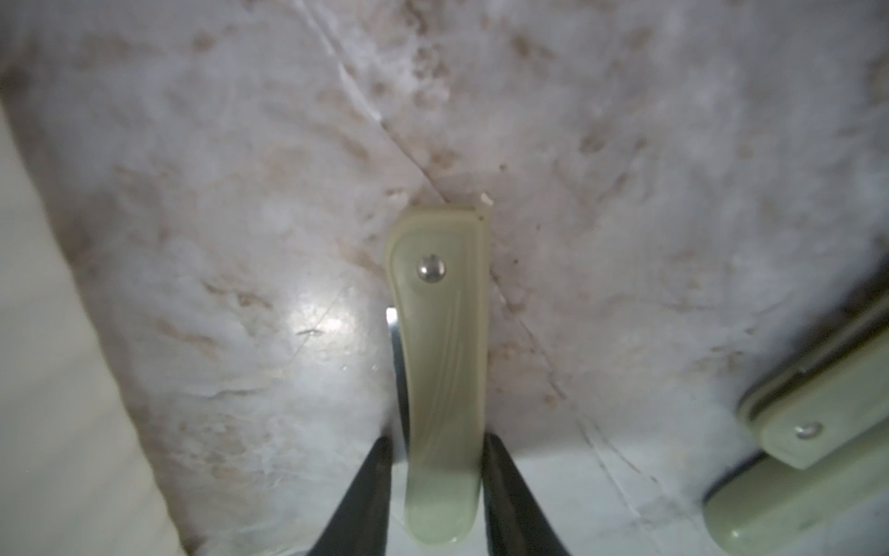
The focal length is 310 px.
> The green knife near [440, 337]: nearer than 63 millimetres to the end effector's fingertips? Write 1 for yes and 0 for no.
1
